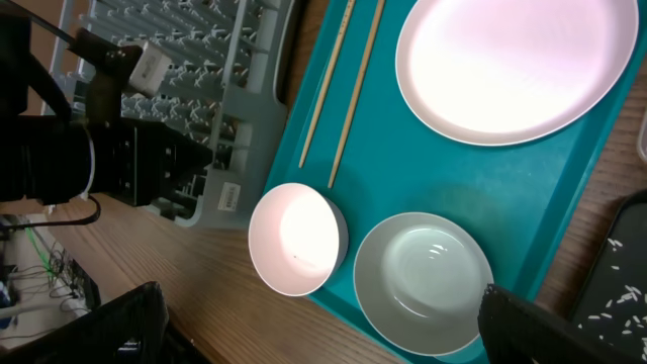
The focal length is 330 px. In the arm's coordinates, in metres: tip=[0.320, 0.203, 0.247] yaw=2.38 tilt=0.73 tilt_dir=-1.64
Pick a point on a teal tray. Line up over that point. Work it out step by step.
Teal tray: pixel (506, 190)
Going straight down, the gripper lands at: (450, 243)
Offset right in the picture ≈ 0.049 m
Offset up in the picture ≈ 0.049 m
Picture right, in the arm's axes = (cos(yaw), sin(yaw)) = (cos(2.38), sin(2.38)) = (-0.724, 0.690)
Picture up, in the arm's axes = (-sin(yaw), cos(yaw)) = (-0.690, -0.724)
Move = offset right × picture right + offset up × picture up = 0.049 × (-0.724, 0.690) + 0.049 × (-0.690, -0.724) = (-0.069, -0.002) m
Goal = tip + move = (0.320, 0.203) + (-0.069, -0.002) = (0.251, 0.201) m
Length of the move = √((-0.069)² + (-0.002)²) = 0.069 m
Lined up before moving (within 0.02 m)? 0.069 ≥ 0.02, so no
